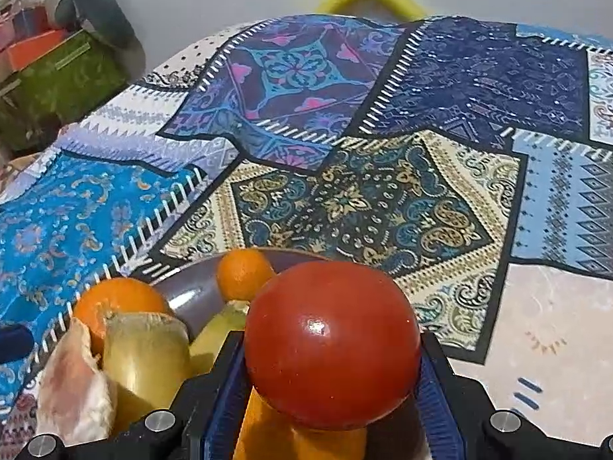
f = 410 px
(1) In a depth map coloured red for near and blue for far, would the small orange seen at column 242, row 270 be bluer than the red tomato seen at column 331, row 333?
Solution: yes
(2) After exchanging the positions of the small orange seen at column 242, row 270 and the red tomato seen at column 331, row 333, would the camera see the red tomato seen at column 331, row 333 as the more distant of the two?
Solution: yes
